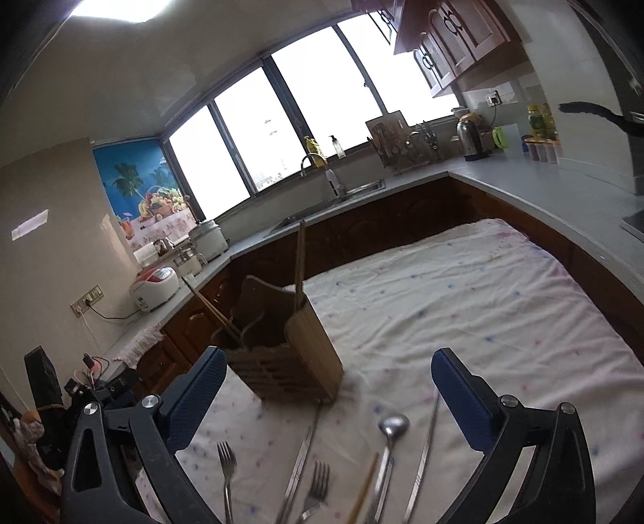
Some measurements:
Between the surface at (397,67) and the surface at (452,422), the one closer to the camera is the surface at (452,422).
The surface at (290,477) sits 21.8 cm from the camera.
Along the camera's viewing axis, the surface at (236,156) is 191.7 cm out.
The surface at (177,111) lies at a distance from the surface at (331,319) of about 251.4 cm.
